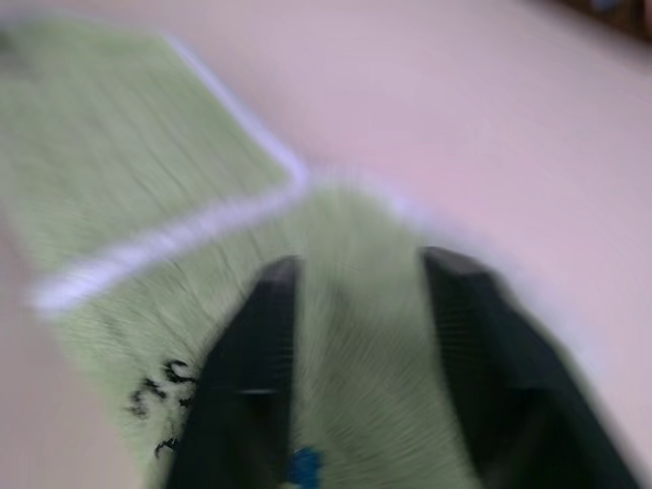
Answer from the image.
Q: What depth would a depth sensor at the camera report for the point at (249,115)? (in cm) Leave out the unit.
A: 21.4
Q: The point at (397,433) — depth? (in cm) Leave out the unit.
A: 9.4
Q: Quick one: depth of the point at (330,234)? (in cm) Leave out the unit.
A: 13.9
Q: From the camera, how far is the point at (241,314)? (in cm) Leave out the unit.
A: 7.4
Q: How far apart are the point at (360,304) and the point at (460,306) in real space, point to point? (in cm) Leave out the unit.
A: 4.6
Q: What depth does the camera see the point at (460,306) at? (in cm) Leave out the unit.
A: 7.5
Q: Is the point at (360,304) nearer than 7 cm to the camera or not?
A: no
